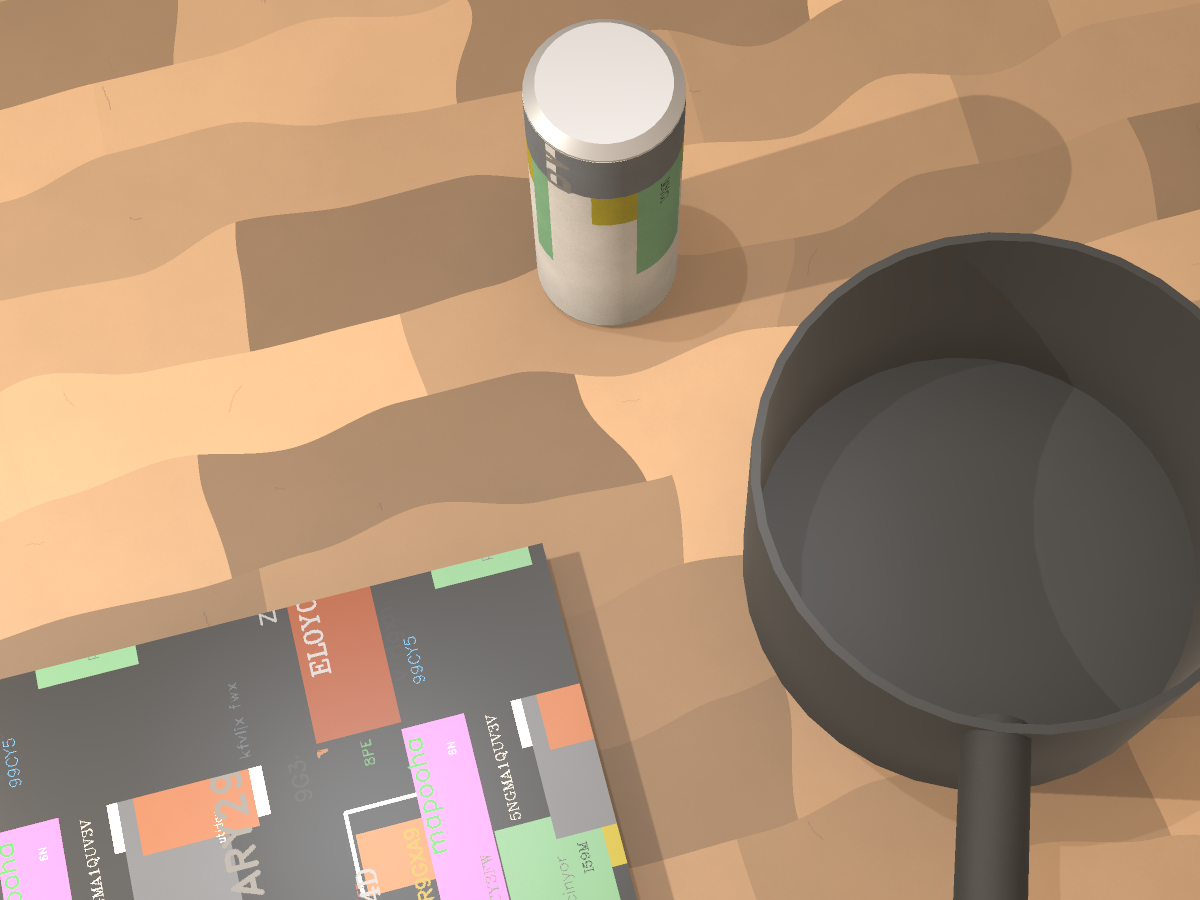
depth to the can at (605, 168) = 66cm
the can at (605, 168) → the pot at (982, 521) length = 20cm
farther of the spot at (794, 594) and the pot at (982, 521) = the pot at (982, 521)
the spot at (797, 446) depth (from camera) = 75cm
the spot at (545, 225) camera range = 72cm
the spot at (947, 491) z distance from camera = 75cm
